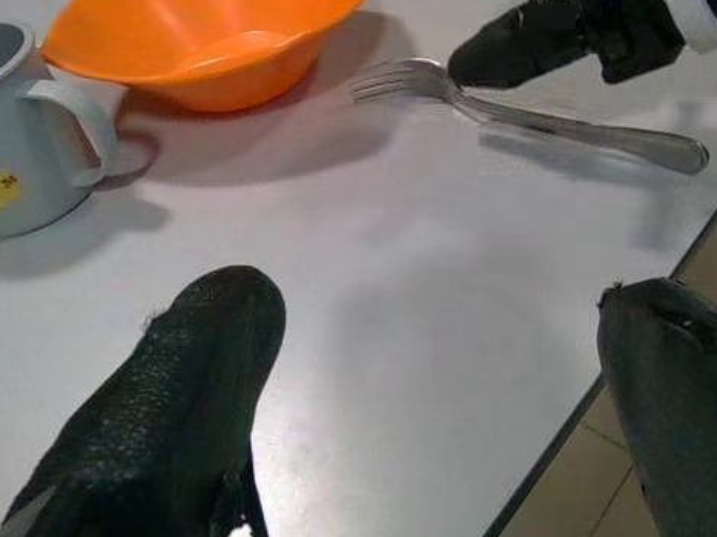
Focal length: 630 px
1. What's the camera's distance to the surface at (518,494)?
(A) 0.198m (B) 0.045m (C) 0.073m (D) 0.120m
(A)
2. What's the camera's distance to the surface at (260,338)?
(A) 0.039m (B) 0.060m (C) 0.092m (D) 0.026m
(C)
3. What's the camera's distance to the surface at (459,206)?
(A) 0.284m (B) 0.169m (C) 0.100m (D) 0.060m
(A)
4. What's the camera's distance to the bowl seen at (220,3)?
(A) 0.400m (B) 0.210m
(A)
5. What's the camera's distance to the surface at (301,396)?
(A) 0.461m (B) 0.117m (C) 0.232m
(C)
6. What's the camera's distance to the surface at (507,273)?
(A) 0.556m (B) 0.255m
(B)
